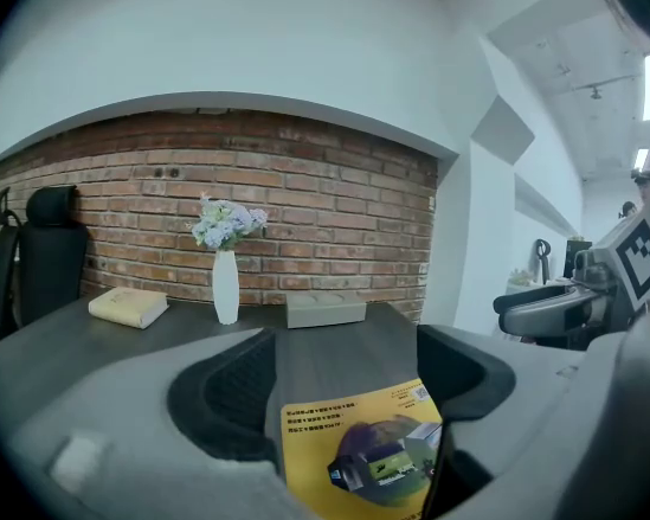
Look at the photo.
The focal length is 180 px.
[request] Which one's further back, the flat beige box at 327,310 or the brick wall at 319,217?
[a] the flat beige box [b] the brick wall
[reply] b
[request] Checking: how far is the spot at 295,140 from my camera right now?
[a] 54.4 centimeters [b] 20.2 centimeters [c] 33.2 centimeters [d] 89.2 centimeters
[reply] a
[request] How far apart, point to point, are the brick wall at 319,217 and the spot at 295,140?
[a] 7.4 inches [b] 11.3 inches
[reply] b
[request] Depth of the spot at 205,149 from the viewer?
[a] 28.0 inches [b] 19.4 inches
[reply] b
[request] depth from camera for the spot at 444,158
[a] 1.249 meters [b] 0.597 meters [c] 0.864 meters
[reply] b
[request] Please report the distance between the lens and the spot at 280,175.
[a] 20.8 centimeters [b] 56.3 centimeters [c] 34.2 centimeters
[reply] b
